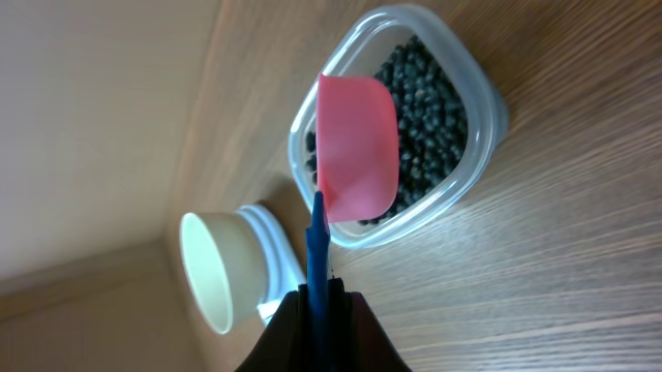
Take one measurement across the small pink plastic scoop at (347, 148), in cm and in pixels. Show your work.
True span: about 3.4 cm
Opposite edges: (317, 148), (397, 148)
Span in pixels = 397 - 317 = 80 px
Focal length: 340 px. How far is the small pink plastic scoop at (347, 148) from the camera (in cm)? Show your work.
Distance from the camera = focal length * true span / span in pixels = 340 * 3.4 / 80 = 14.4 cm
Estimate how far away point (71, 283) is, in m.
0.999
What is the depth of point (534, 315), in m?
0.225
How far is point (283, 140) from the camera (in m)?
0.419
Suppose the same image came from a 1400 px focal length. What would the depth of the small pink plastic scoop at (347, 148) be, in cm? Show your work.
Distance from the camera = focal length * true span / span in pixels = 1400 * 3.4 / 80 = 59.5 cm
